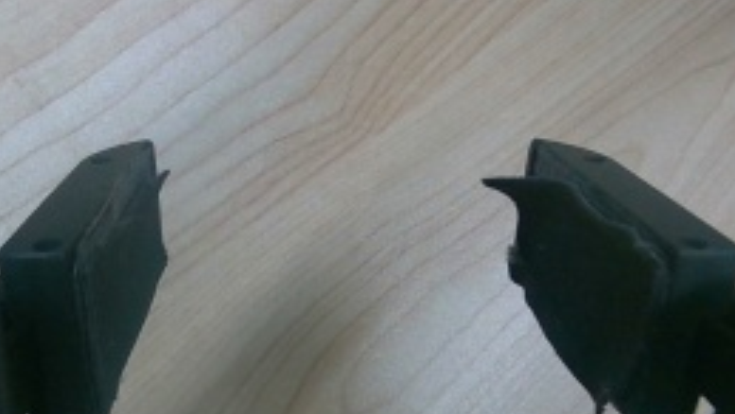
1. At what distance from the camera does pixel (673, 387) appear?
Around 8.3 cm
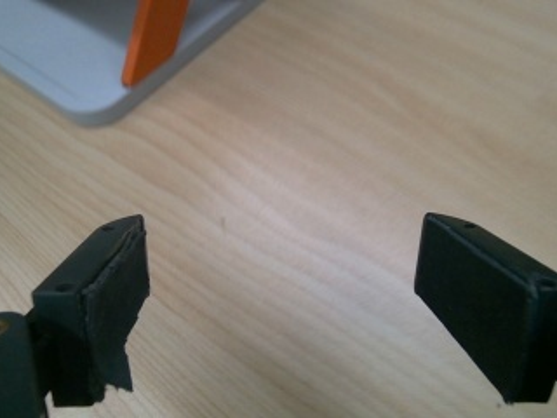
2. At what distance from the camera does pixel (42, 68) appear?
Around 21.1 cm
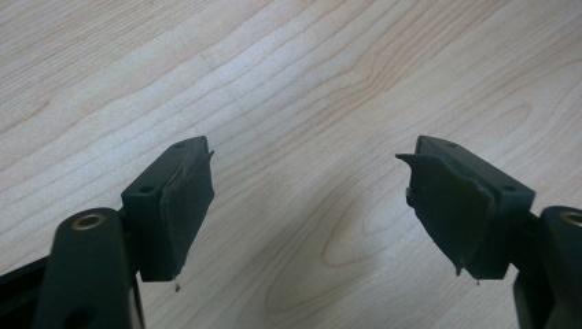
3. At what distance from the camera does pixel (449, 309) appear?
Around 12.4 cm
